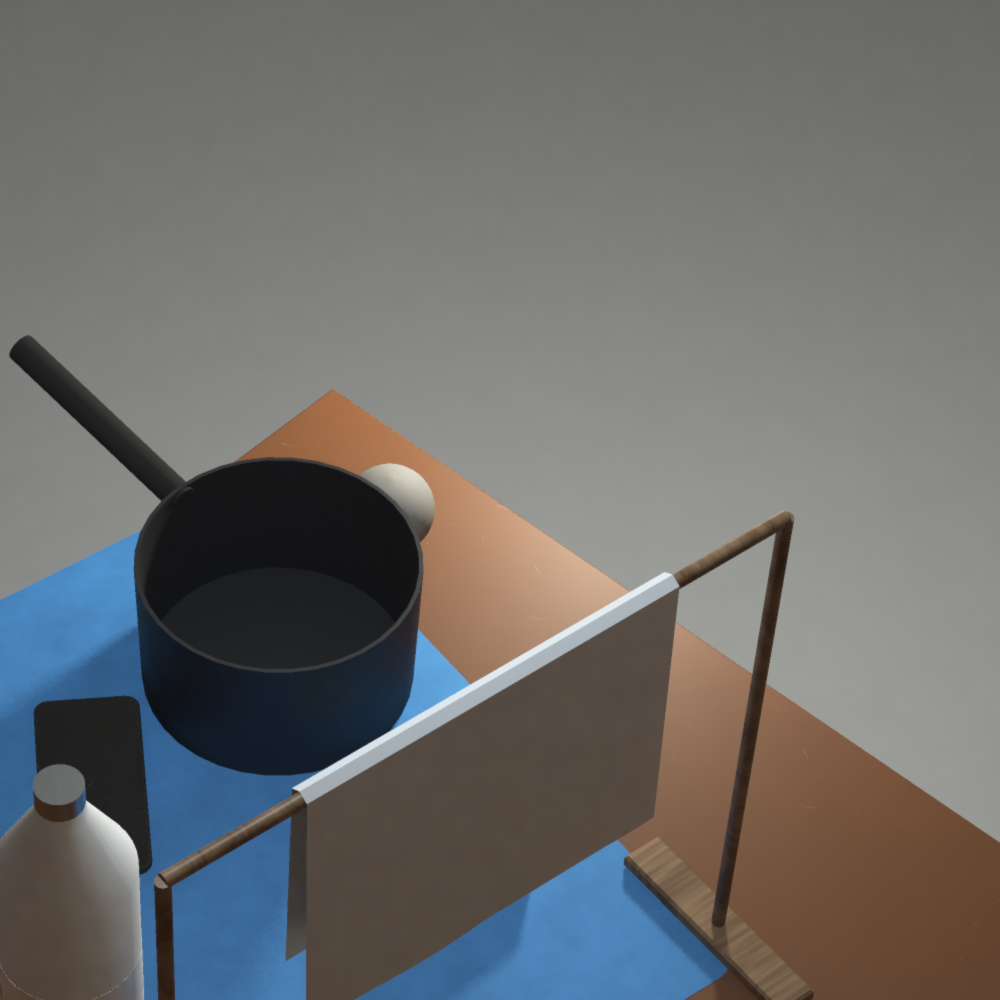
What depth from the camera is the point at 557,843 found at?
6.740 feet

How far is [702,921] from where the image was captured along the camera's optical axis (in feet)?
7.559

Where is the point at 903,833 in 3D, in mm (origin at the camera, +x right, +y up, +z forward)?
(280, -232, 2379)

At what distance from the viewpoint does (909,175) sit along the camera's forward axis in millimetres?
3800

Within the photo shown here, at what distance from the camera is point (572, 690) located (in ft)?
6.415

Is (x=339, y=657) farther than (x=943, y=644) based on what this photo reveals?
No

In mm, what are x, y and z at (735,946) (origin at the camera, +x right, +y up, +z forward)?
(157, -299, 2292)

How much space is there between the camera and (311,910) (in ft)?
6.282

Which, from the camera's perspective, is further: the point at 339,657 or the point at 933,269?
the point at 933,269

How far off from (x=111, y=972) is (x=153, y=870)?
26.8 centimetres

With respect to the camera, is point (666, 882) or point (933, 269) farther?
point (933, 269)

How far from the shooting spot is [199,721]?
2361mm

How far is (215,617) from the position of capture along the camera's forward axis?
2.475 m

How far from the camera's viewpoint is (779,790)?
239.9 cm

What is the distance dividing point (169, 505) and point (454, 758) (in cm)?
55.1

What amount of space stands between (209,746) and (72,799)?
408 millimetres

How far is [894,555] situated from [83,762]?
1246 mm
